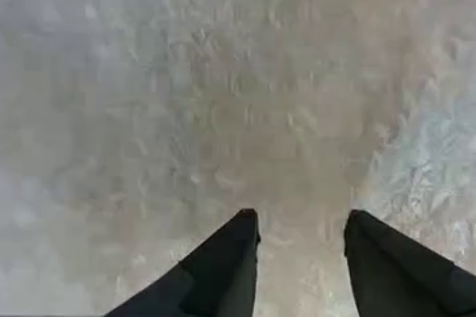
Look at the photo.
[request] Describe the move, relative to the hand, that would put the fingertips at the bubble wrap located at x=247, y=80.
Options: left by 18 millimeters, down by 36 millimeters, forward by 16 millimeters | left by 18 millimeters, up by 36 millimeters, forward by 16 millimeters
[reply] left by 18 millimeters, up by 36 millimeters, forward by 16 millimeters
